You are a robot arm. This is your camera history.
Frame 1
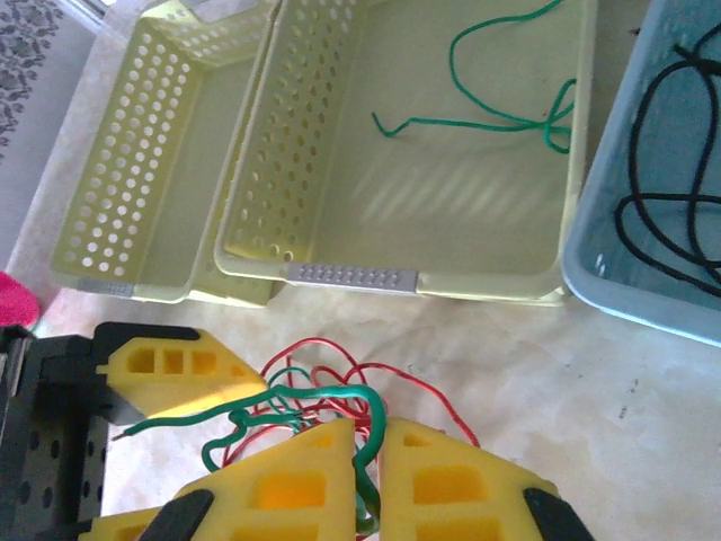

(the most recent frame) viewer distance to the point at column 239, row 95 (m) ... 0.458
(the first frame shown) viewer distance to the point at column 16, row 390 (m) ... 0.154
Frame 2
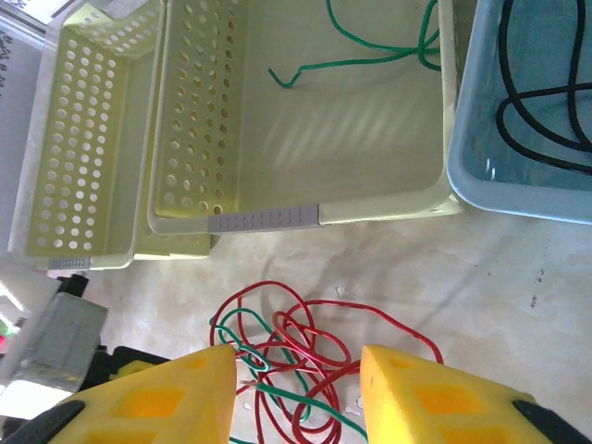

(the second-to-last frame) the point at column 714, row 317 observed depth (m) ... 0.144
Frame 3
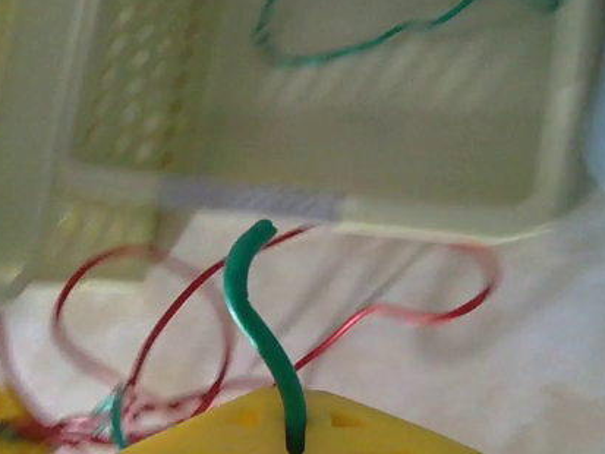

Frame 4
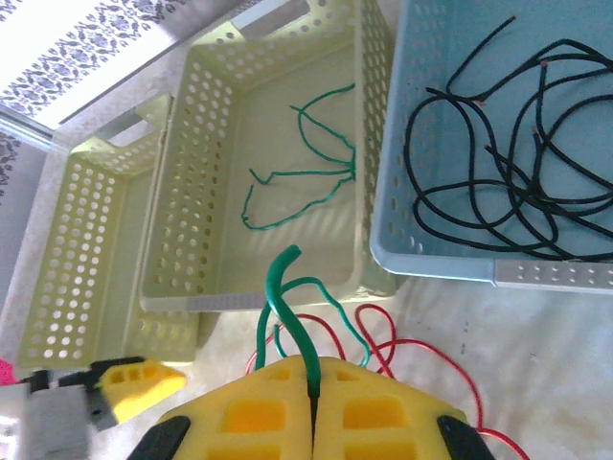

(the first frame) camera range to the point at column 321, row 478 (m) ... 0.069
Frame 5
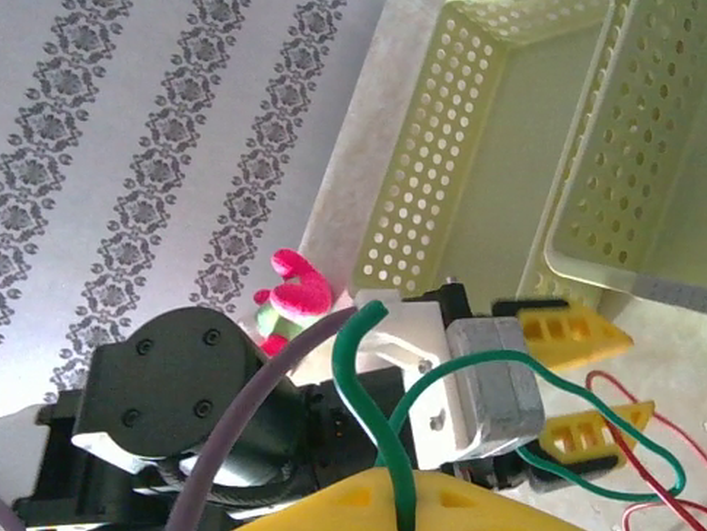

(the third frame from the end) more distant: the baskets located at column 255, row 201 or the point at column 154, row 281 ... point at column 154, row 281
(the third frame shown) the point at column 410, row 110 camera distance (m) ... 0.263
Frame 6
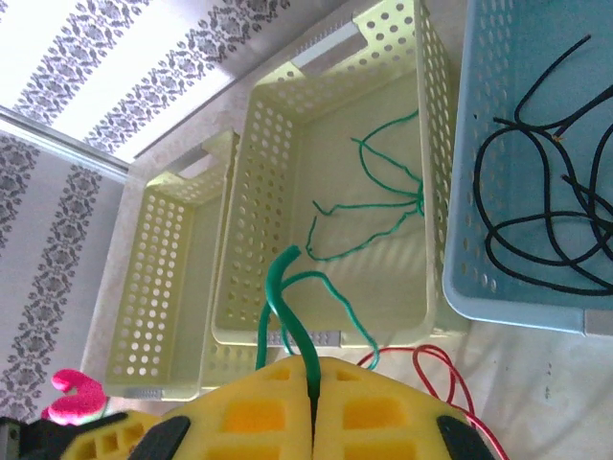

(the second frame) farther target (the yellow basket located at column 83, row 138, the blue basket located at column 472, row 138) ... yellow basket
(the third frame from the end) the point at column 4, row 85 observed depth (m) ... 0.716
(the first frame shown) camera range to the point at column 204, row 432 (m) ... 0.353
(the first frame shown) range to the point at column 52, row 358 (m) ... 0.161
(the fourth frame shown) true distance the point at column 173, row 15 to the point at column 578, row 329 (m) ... 0.642
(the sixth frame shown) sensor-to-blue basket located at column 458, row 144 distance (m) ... 0.230
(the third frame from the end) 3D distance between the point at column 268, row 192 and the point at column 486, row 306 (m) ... 0.228
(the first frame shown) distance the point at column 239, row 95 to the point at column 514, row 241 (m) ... 0.334
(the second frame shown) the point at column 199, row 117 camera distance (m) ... 0.303
